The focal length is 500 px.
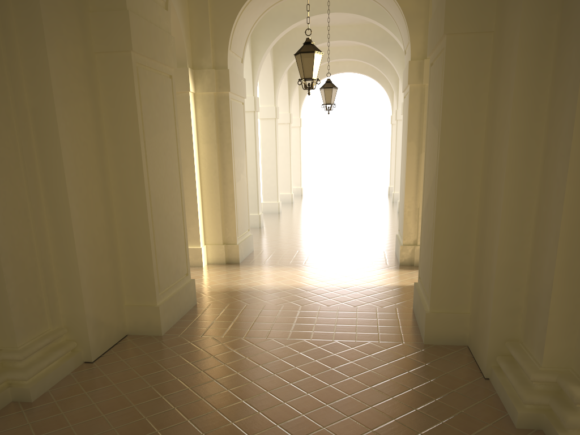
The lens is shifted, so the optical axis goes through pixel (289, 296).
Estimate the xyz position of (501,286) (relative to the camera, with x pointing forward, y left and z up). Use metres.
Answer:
(5.04, -2.15, 0.10)

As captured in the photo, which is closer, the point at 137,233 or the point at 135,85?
the point at 135,85

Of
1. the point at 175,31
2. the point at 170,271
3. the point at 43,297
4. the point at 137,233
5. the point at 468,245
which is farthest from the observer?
the point at 175,31

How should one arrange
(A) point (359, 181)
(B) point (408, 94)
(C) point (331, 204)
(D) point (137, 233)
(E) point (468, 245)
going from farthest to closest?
(A) point (359, 181) > (C) point (331, 204) > (B) point (408, 94) > (D) point (137, 233) > (E) point (468, 245)

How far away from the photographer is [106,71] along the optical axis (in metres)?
5.96

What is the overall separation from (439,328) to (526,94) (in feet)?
9.32

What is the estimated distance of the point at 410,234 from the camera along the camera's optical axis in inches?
410

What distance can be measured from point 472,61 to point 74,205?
183 inches

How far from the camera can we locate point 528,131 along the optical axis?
4.61m

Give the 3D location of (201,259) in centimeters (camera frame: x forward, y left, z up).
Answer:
(1076, 192, 80)

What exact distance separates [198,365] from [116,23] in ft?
13.4

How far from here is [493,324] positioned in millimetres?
5170

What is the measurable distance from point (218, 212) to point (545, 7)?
7.51 meters

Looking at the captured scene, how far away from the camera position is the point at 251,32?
1096cm

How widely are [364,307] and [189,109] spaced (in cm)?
549

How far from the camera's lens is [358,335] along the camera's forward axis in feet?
21.9

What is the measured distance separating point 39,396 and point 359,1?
13586 millimetres

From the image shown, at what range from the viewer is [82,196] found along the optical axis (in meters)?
5.70

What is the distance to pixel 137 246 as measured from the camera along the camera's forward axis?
6544 mm

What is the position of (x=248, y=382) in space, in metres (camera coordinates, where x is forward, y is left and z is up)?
(5.40, 0.45, -0.93)

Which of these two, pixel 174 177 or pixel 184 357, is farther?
pixel 174 177

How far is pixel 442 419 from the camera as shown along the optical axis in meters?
4.58

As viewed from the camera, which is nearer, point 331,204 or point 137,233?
point 137,233
